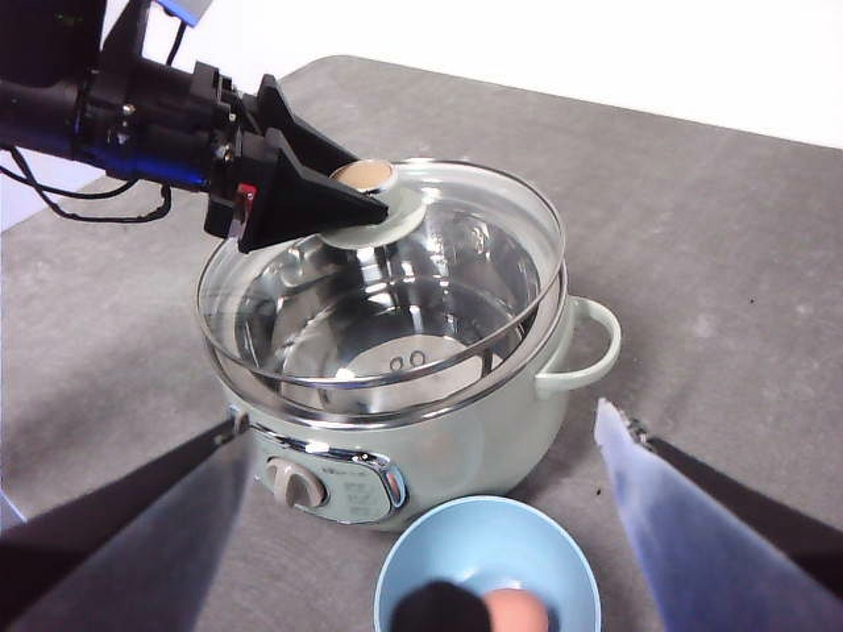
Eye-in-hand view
<question>To center the gripper on the pinkish-tan egg, go left or right?</question>
<answer>right</answer>
<question>After going 7.2 cm forward, am I still short of the pinkish-tan egg?</question>
<answer>yes</answer>
